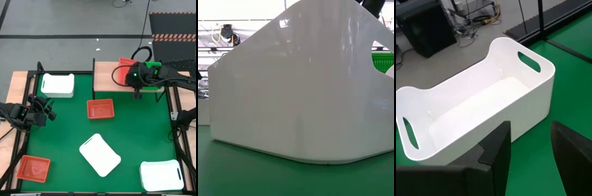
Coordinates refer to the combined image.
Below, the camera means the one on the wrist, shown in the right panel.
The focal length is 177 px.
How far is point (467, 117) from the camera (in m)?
0.29
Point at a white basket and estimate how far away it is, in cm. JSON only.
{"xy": [475, 101], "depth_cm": 31.3}
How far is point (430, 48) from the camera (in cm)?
229.4
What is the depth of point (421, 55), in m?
2.39
